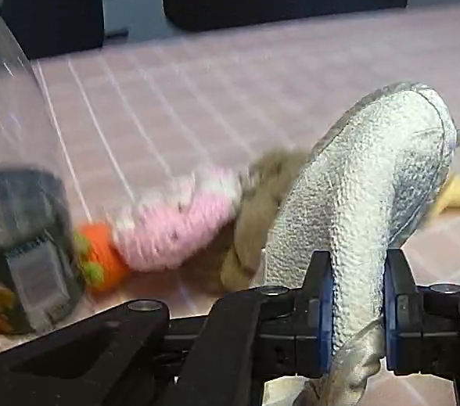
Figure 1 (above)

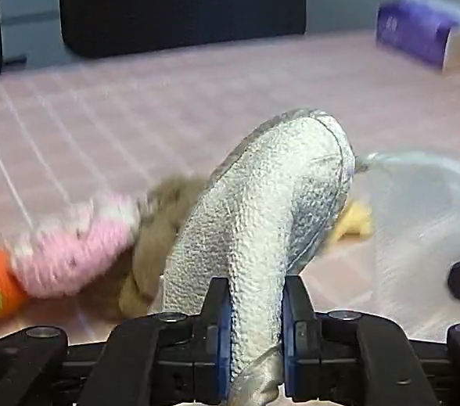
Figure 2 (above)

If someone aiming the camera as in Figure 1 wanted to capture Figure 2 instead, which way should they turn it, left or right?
Right
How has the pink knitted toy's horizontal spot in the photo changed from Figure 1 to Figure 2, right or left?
Left
